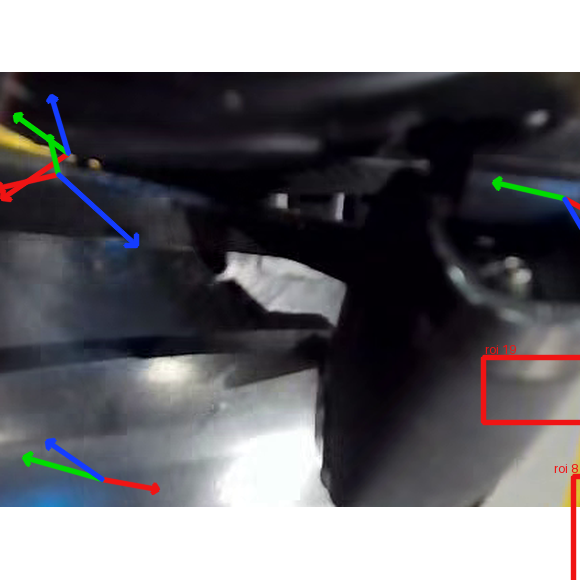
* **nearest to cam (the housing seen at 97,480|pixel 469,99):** pixel 469,99
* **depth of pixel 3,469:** 7.8 cm
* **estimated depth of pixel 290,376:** 8.6 cm
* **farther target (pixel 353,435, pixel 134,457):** pixel 134,457
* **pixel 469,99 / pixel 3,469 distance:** 10.5 cm
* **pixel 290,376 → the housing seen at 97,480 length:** 4.8 cm
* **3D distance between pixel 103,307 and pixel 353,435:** 4.7 cm
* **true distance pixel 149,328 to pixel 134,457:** 3.6 cm
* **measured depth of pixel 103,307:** 6.8 cm
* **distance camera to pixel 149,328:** 7.5 cm
